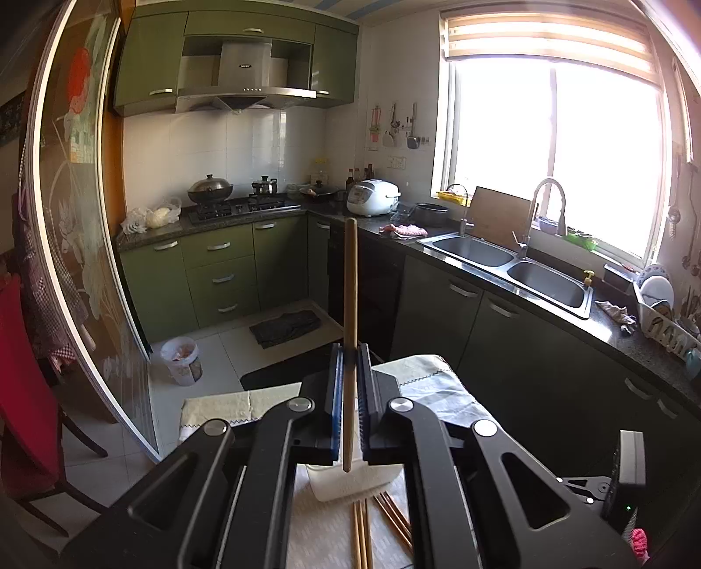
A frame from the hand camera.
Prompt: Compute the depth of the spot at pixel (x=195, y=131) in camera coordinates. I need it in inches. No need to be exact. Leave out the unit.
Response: 60

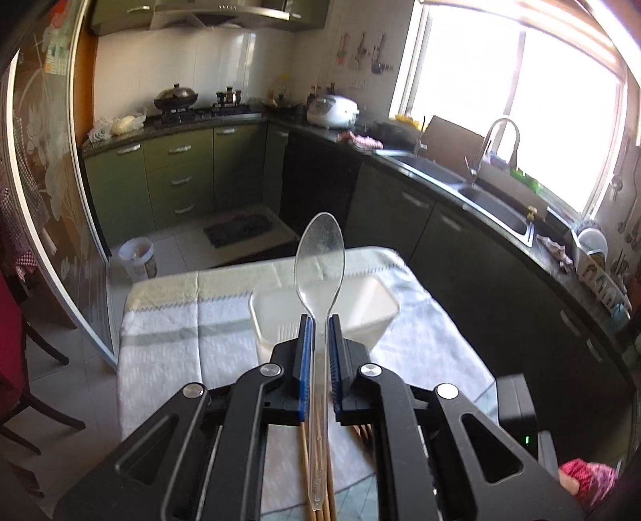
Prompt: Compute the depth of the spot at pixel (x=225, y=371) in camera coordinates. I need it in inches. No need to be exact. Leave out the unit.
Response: 12

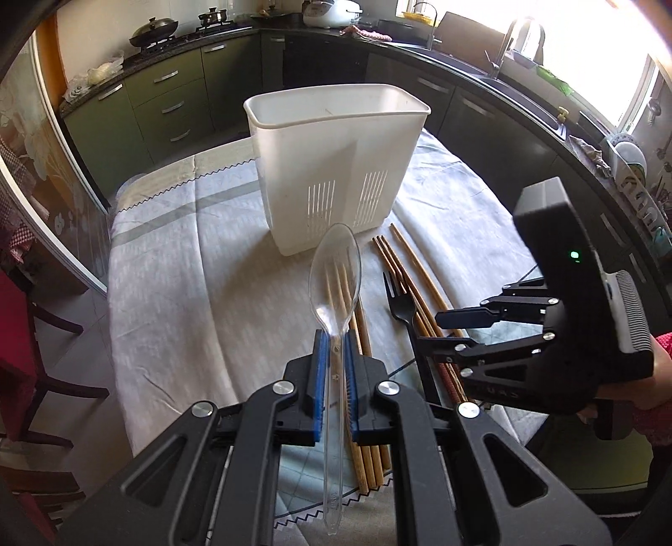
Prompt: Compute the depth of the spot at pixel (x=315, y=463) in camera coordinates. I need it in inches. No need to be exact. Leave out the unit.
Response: 7

